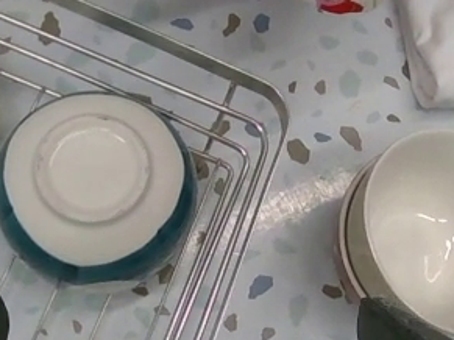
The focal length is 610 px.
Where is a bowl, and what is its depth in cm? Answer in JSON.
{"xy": [95, 183], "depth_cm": 30.2}
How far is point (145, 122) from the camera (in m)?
0.320
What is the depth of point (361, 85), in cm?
43.7
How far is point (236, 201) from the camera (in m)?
0.404
